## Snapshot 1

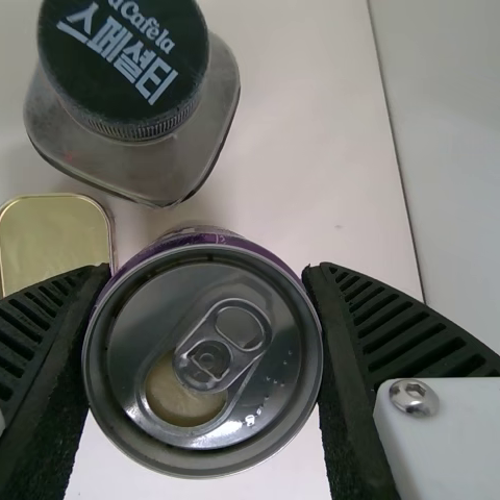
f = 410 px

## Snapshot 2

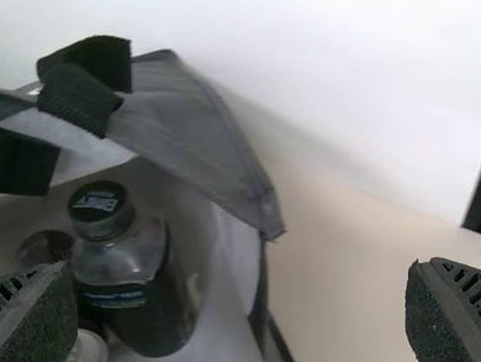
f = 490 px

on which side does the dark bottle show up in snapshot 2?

Left.

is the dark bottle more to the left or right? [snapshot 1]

Left.

